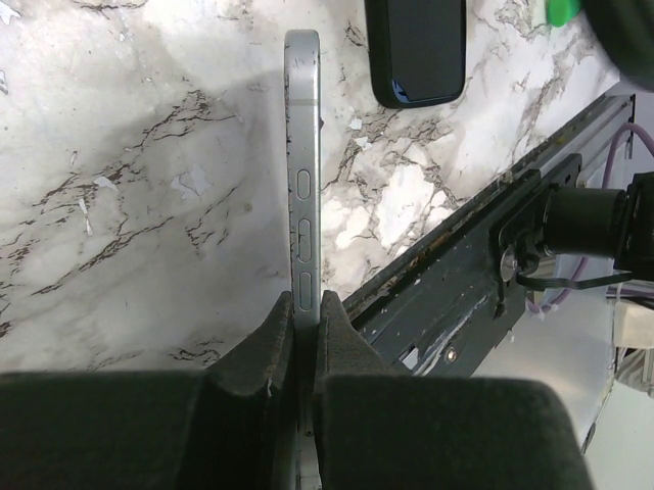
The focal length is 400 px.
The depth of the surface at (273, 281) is 18.1cm.
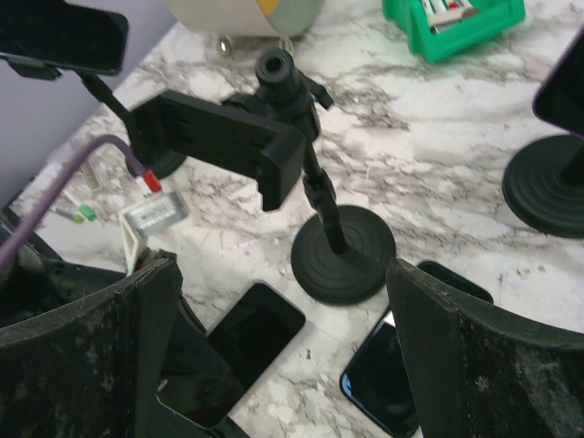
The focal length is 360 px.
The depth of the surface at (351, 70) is 50.8cm.
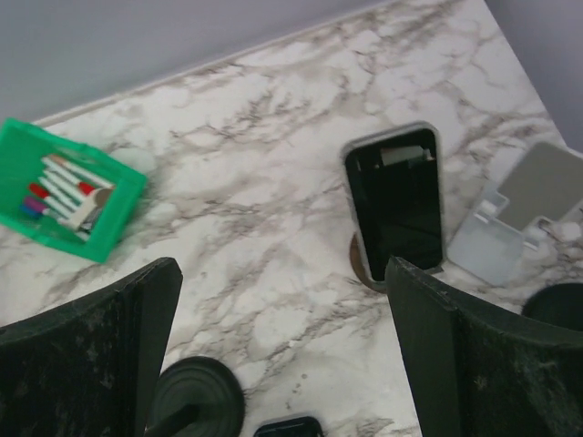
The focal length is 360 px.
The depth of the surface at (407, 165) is 27.0cm.
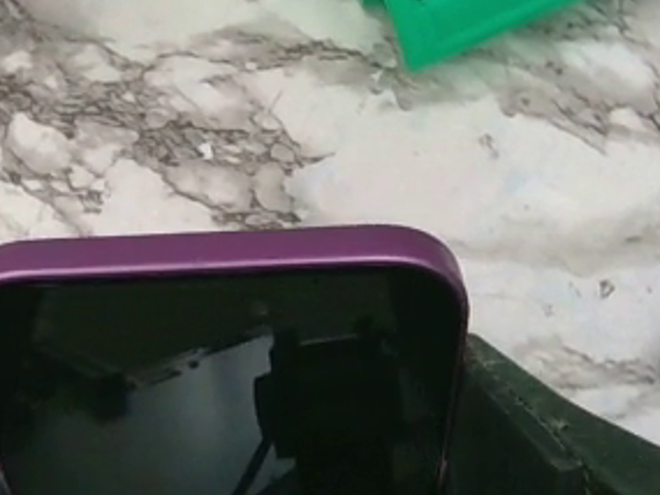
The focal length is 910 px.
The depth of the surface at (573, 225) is 39.7cm.
